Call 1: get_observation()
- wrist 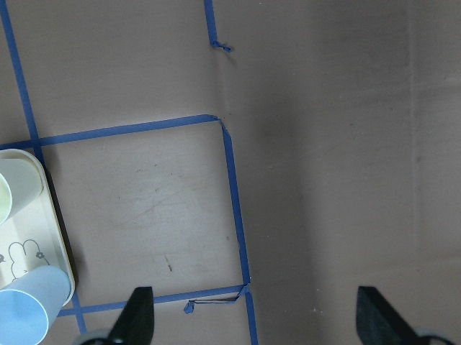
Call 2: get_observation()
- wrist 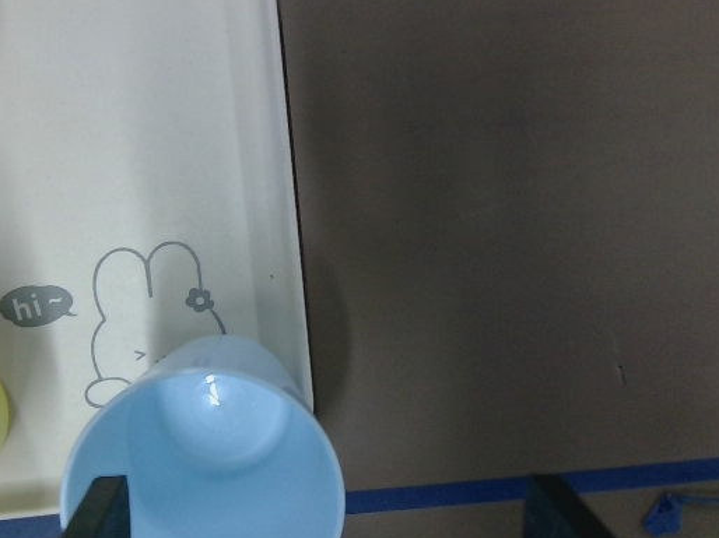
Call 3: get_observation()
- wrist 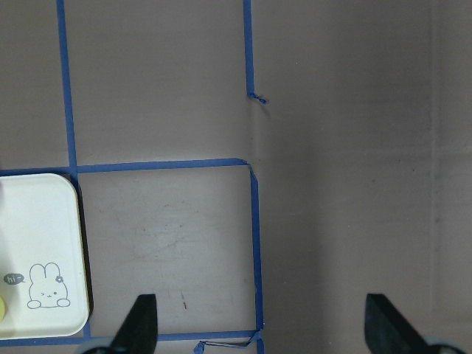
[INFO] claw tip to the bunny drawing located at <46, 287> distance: 422 mm
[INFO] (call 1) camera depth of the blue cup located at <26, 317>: 424 mm
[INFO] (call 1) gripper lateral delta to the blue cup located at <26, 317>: left: 277 mm
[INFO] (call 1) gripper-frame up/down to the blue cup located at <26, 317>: down: 155 mm
